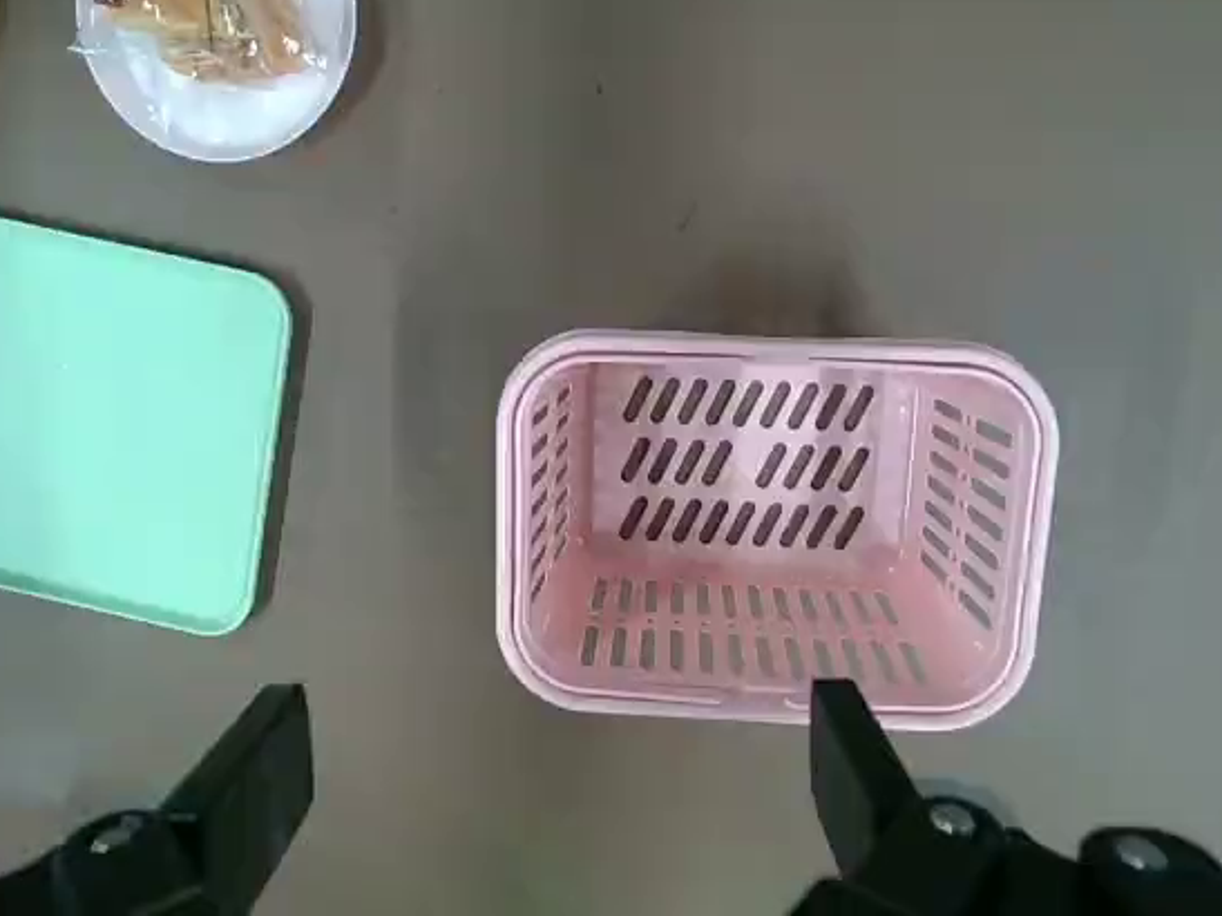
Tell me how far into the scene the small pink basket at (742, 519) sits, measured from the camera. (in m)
around 0.589 m
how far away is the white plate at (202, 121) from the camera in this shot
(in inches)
around 22.4 in
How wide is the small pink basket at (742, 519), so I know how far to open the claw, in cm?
around 27.5 cm
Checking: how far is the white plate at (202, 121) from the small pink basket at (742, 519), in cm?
around 44.7 cm
